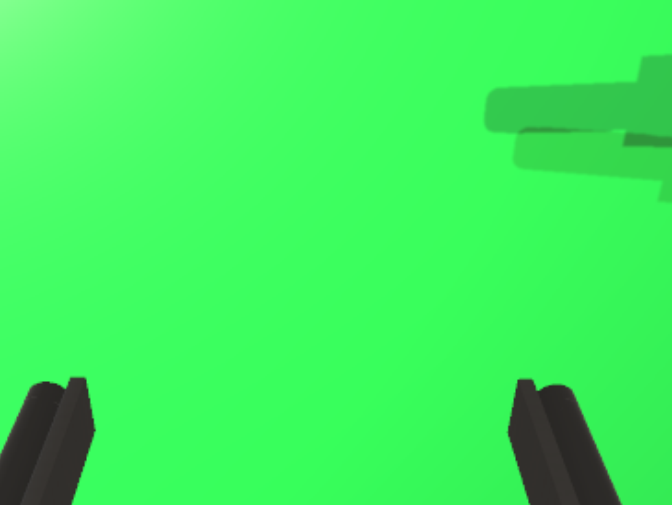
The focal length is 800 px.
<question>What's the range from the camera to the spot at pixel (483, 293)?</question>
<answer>The depth of the spot at pixel (483, 293) is 25.7 centimetres.</answer>
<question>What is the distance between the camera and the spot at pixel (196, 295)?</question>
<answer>In this image, the depth of the spot at pixel (196, 295) is roughly 25.8 centimetres.</answer>
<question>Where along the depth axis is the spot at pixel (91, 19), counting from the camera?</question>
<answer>Looking through the camera, the spot at pixel (91, 19) is about 21.0 centimetres away.</answer>
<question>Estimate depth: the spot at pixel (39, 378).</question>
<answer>The spot at pixel (39, 378) sits 27.8 centimetres from the camera.</answer>
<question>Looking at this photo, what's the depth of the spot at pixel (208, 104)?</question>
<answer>The spot at pixel (208, 104) has a depth from the camera of 22.2 centimetres.</answer>
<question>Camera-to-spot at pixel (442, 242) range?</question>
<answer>The spot at pixel (442, 242) appears at a camera distance of 24.6 centimetres.</answer>
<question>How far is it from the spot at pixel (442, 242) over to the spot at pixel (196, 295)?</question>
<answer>The 3D distance between the spot at pixel (442, 242) and the spot at pixel (196, 295) comes to 8.1 centimetres.</answer>
